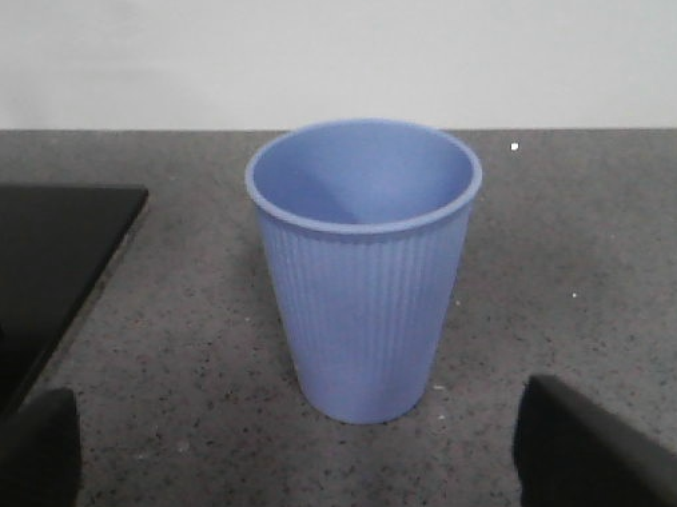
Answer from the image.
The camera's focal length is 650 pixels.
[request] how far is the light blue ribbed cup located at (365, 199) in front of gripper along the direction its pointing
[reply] 17.0 cm along the approach axis.
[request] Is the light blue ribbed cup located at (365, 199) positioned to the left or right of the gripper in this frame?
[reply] That's right.
